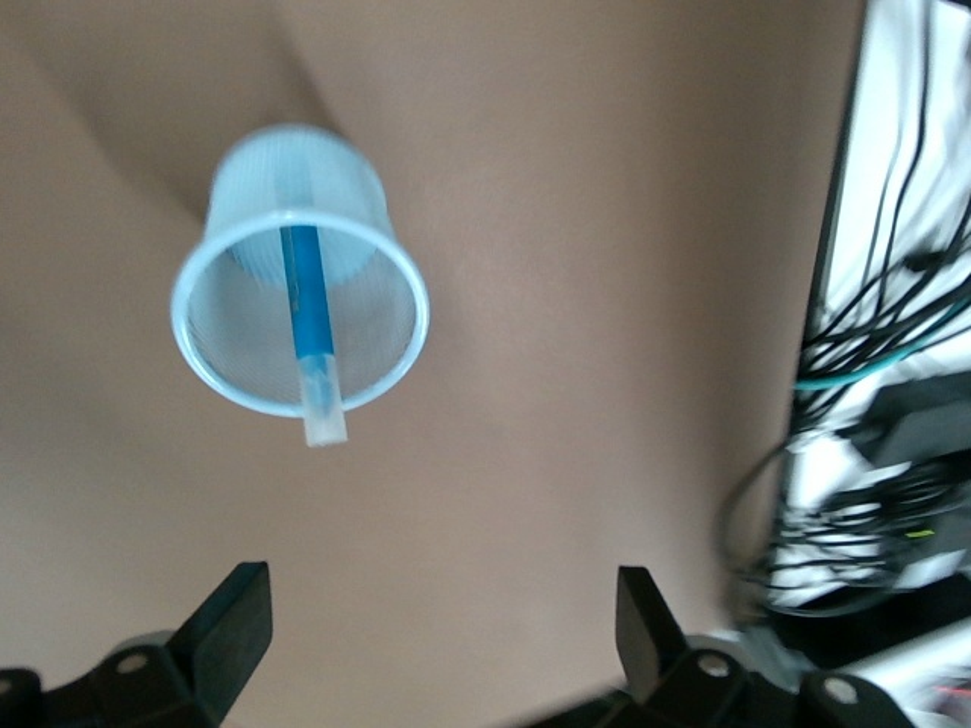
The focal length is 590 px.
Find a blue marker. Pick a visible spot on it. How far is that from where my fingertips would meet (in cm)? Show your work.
Where the fingertips would meet: pixel (450, 580), depth ≈ 16.4 cm
Blue marker: pixel (307, 296), depth ≈ 23.7 cm
Forward = object depth − fingertip depth = 23.7 − 16.4 = 7.3 cm
Right of the fingertips ≈ -6.3 cm
Down from the fingertips ≈ -8.8 cm
Total distance = √(forward² + right² + down²) = √(7.3² + (-6.3)² + (-8.8)²) = 13.1 cm
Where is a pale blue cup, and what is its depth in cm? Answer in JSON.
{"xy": [229, 370], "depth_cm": 23.4}
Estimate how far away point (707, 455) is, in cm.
50.6
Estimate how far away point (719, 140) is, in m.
0.323
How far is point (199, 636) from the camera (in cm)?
11.5
